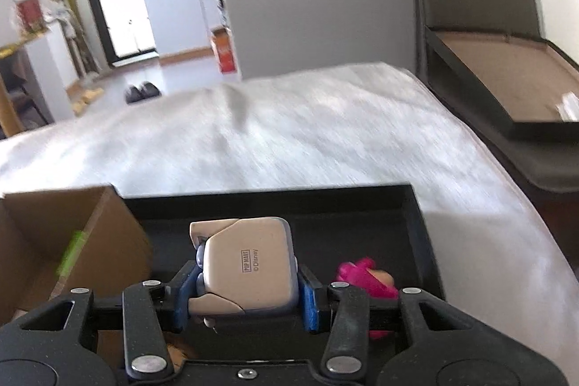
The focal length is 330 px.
I want a half-size crop that excludes the part of the cardboard box at 5,270. Which half do I discard, right or left? Return JSON.

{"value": "left"}

If someone blew on the cardboard box at 5,270 from the side facing the middle of the photo, which way would it drift in the image, right or left? Return JSON.

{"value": "left"}

